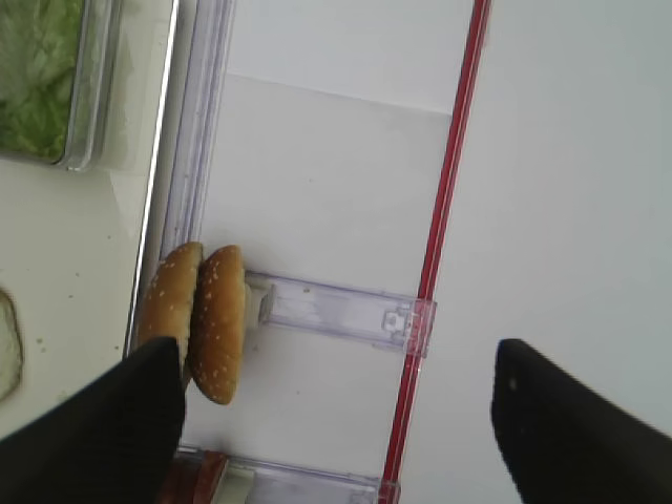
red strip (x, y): column 434, row 245
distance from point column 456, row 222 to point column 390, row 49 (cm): 12.2
